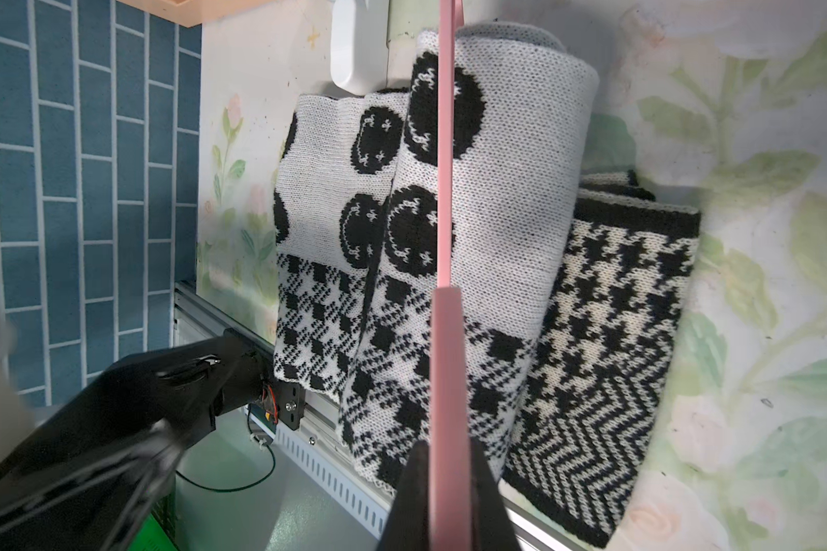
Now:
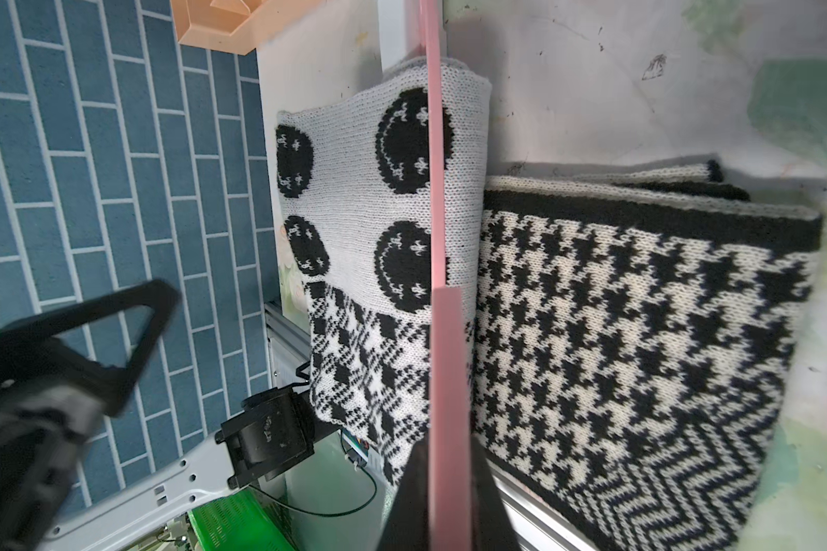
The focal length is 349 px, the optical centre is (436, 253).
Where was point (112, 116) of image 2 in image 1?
[23, 56]
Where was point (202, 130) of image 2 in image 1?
[129, 92]
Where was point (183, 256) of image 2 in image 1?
[87, 219]
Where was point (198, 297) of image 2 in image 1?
[99, 265]
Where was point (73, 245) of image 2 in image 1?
out of view
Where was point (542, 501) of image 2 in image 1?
hidden
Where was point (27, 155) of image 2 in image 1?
out of view
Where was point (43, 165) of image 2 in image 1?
out of view
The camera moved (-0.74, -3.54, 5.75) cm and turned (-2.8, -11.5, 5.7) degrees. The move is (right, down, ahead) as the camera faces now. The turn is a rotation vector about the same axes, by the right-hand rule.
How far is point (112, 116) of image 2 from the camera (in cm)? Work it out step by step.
In image 1: (23, 56)
Lens distortion: small, but non-square pixels can throw off triangulation
Estimated depth ≈ 49.6 cm
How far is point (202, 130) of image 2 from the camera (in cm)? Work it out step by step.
In image 1: (129, 92)
Lens distortion: small, but non-square pixels can throw off triangulation
Estimated depth ≈ 57.3 cm
